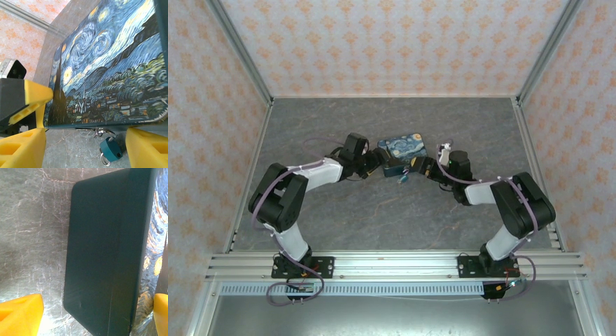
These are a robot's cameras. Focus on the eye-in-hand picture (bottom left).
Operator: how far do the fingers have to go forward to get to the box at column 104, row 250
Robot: 12 millimeters
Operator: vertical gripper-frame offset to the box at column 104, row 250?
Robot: Up by 30 millimeters
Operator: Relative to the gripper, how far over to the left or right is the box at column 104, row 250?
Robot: Right by 4 millimeters
